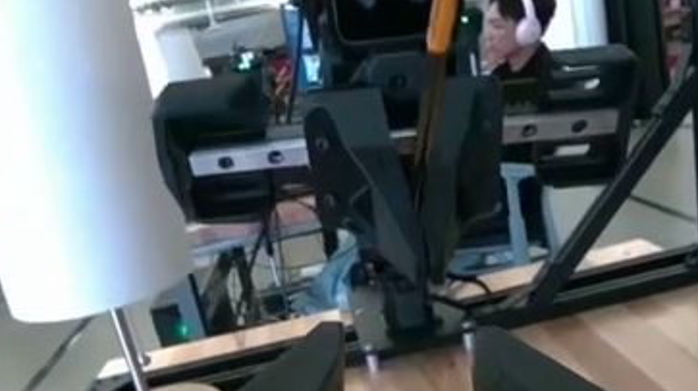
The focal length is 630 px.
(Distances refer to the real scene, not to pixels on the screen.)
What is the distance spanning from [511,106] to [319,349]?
186 millimetres

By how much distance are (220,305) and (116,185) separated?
177.7 centimetres

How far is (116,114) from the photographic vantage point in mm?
495

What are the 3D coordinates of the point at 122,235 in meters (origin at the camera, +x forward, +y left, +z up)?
(0.497, 0.180, -0.033)

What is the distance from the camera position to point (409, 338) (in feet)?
2.239

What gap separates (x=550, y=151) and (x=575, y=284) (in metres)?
0.523

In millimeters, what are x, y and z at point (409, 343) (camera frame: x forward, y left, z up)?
(675, -67, -164)

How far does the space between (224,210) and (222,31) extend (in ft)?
15.821

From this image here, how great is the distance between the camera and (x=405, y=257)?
0.199 meters

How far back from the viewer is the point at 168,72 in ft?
7.871

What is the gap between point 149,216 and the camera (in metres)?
0.515

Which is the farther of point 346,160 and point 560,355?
point 560,355

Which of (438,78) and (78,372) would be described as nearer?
(438,78)

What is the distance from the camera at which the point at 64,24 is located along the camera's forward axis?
465mm

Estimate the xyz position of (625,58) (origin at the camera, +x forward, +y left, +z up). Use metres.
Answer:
(0.243, -0.106, 0.052)

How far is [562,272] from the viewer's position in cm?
69.0

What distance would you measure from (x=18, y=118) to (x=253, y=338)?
17.36 inches

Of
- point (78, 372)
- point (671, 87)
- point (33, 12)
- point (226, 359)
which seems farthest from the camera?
point (78, 372)

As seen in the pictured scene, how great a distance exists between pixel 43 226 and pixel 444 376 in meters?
0.393

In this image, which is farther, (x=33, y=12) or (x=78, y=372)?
(x=78, y=372)

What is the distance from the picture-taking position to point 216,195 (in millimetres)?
271

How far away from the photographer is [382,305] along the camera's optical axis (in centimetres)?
71.7

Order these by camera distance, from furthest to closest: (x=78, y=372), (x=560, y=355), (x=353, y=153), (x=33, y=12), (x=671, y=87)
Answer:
(x=78, y=372)
(x=671, y=87)
(x=560, y=355)
(x=33, y=12)
(x=353, y=153)
